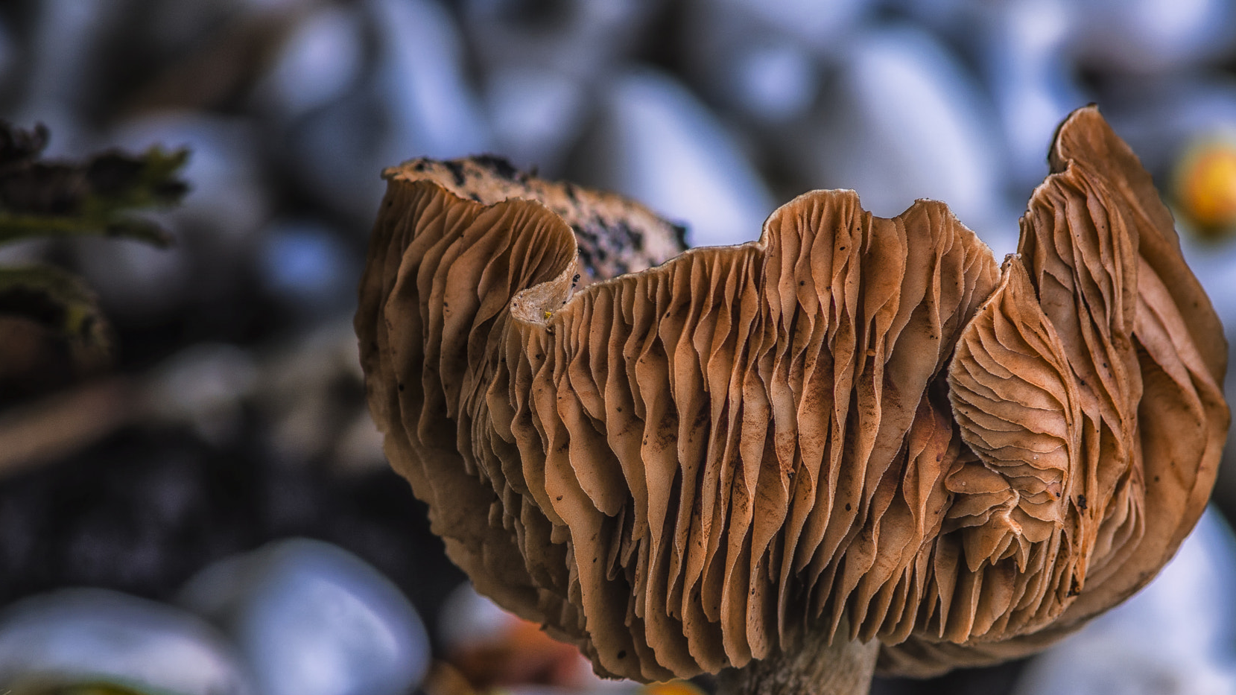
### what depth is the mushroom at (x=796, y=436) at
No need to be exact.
0.12 m

